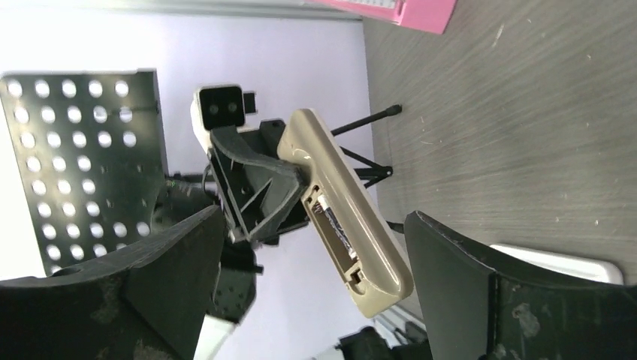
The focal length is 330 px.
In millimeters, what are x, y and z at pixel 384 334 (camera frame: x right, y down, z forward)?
(145, 347, 727)

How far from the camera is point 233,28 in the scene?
812 mm

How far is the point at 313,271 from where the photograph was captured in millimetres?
792

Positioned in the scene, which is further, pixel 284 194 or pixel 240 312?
pixel 240 312

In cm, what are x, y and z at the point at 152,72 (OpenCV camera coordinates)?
(-27.8, -18.1, 53.5)

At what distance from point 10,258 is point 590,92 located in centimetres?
97.0

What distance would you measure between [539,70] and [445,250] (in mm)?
286

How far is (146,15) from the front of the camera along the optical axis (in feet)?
2.55

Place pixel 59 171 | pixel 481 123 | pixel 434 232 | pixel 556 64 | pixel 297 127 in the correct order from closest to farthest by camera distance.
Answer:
pixel 434 232, pixel 297 127, pixel 556 64, pixel 481 123, pixel 59 171

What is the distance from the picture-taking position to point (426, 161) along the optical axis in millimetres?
519

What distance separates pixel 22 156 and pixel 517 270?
742mm

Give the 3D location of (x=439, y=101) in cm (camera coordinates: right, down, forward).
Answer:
(17.4, -11.6, 47.3)

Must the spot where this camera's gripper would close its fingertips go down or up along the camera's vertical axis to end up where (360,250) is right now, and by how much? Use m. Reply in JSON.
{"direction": "down", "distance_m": 0.020}

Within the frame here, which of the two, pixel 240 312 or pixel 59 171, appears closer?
pixel 240 312

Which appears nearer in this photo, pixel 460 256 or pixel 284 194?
pixel 460 256

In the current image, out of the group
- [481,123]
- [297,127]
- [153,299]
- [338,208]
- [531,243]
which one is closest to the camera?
[153,299]

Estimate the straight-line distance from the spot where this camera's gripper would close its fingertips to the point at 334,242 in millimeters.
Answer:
49

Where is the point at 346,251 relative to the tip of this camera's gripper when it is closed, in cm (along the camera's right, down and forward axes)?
(1.8, 2.4, 3.7)

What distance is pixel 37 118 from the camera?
1.782 feet

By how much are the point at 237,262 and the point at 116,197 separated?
37.8 centimetres

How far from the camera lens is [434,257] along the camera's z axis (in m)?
0.11

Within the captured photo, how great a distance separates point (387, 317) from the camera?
0.71 metres

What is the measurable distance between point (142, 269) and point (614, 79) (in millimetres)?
321

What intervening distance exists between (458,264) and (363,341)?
446 mm

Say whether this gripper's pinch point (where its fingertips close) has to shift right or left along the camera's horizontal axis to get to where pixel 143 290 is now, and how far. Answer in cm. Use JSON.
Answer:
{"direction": "left", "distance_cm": 4.2}

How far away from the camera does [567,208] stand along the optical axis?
0.28 meters

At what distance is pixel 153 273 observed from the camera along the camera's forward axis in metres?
0.09
